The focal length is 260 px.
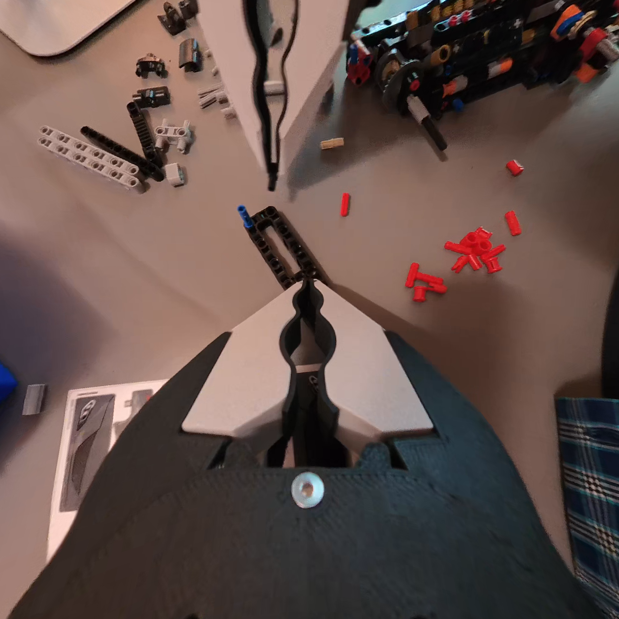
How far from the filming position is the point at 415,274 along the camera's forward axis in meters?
0.15

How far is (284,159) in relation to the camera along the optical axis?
0.14m

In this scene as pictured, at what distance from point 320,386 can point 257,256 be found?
0.11m

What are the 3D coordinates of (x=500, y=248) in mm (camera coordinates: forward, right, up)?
(155, 114, 36)

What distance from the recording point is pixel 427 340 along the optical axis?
0.492 feet

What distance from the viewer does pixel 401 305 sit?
0.15 meters

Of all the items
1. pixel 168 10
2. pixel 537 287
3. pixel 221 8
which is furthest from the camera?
pixel 168 10

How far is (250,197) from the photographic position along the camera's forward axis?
177 millimetres

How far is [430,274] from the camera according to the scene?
6.24 inches

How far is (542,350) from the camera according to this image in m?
0.14

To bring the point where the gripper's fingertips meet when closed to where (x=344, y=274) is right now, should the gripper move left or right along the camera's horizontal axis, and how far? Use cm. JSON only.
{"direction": "right", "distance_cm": 2.2}

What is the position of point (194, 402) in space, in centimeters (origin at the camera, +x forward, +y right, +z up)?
(7.0, -3.1, -2.5)

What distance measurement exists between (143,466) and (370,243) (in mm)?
152

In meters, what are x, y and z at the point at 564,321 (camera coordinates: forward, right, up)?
(0.148, 0.146, -0.007)

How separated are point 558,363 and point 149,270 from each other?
249 mm

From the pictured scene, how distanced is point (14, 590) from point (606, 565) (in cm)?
27.7

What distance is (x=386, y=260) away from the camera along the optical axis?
0.531ft

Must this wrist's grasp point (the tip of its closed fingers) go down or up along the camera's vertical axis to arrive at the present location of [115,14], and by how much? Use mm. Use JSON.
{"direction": "up", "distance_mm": 232}

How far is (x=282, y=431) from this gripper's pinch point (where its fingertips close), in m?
0.09

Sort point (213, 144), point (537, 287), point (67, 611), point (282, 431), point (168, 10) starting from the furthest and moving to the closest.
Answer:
point (168, 10) → point (213, 144) → point (537, 287) → point (282, 431) → point (67, 611)

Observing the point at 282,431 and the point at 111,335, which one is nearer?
the point at 282,431

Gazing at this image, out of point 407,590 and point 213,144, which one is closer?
point 407,590

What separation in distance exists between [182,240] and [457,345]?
7.18 inches

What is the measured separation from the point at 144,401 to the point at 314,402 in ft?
0.32

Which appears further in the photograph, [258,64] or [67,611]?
[258,64]

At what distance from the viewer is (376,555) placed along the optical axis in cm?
4.1

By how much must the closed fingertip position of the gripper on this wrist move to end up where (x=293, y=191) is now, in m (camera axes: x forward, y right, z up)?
(0.025, -0.011, 0.064)
